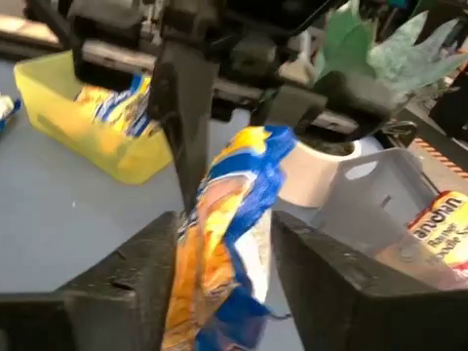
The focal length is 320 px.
Input: If a radar at the camera scanned the scene, which of the orange-red Maruchan packet at <464, 234> or the yellow-and-blue Maruchan packet at <217, 313> would give the longer echo delay?
Output: the orange-red Maruchan packet
Input: From the camera's view, can you rule out the yellow-and-blue Maruchan packet at <217, 313> being to the left of the orange-red Maruchan packet at <464, 234>?
Output: no
Input: In an image editor, if I drag the orange-red Maruchan packet at <464, 234> horizontally until it overlaps the gripper, which direction, left or right, do I drag?
Output: left
